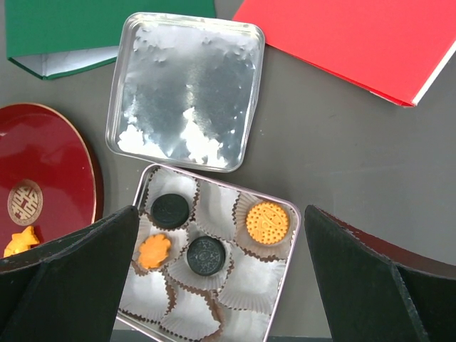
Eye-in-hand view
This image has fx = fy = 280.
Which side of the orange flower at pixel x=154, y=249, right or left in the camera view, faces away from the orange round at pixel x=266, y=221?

left

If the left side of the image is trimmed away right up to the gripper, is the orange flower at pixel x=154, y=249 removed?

yes

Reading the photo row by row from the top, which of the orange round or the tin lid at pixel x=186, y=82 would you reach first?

the tin lid

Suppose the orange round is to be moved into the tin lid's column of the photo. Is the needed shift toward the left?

yes

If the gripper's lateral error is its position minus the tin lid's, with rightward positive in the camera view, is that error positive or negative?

positive

